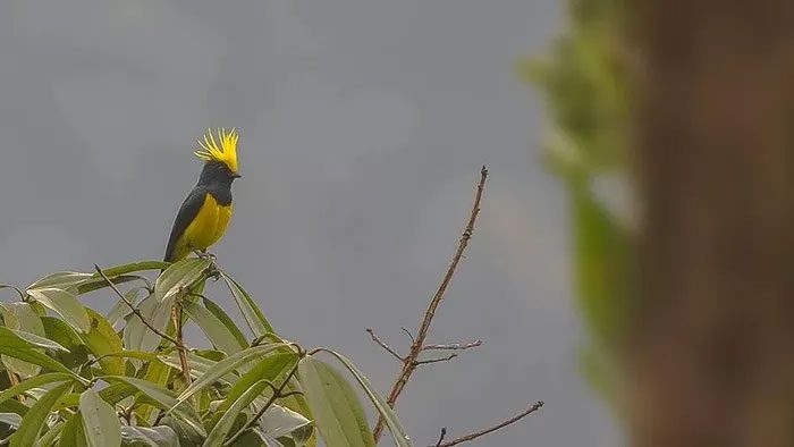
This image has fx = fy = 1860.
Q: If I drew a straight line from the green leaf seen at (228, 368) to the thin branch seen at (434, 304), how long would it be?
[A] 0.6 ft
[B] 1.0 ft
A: [B] 1.0 ft
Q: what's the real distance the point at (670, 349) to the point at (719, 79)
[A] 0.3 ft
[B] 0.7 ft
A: [B] 0.7 ft
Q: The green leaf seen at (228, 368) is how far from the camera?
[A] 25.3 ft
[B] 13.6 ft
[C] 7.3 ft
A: [C] 7.3 ft
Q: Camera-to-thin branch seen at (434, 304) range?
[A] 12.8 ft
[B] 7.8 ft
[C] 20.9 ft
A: [B] 7.8 ft
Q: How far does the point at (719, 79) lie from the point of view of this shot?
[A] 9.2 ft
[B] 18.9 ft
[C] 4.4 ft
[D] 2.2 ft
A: [C] 4.4 ft
